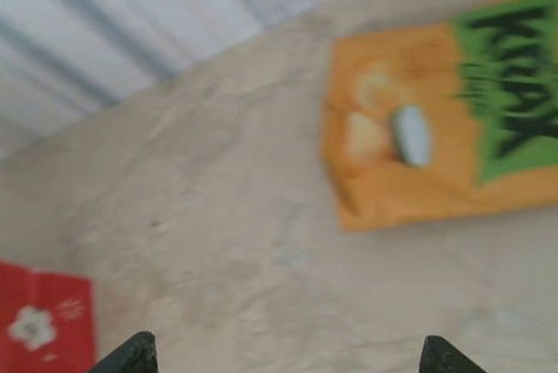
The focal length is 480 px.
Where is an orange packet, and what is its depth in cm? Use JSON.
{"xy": [481, 105], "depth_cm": 28.9}
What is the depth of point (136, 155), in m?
0.495
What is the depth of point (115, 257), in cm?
45.6
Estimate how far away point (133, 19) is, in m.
0.442
